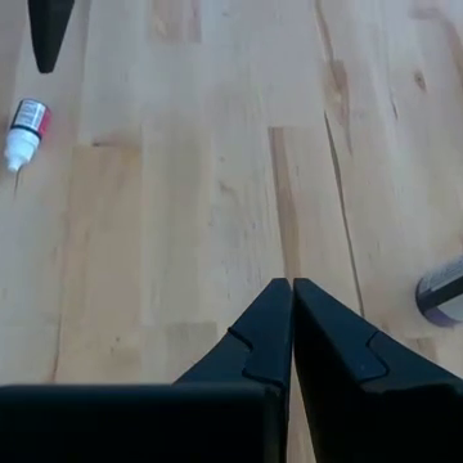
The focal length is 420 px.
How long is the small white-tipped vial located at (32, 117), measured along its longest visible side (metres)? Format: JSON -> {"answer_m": 0.049}
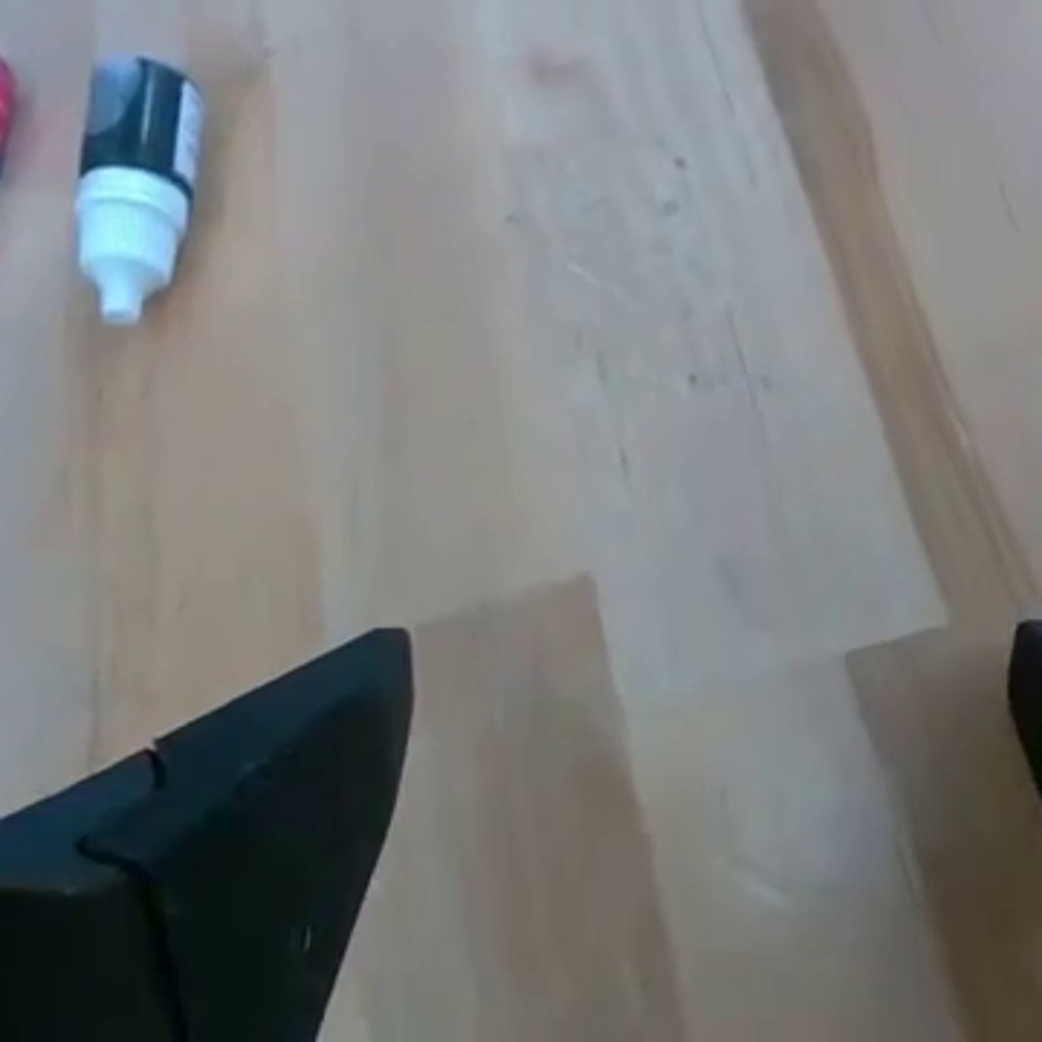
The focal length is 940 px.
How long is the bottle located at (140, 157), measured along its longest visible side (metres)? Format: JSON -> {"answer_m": 0.050}
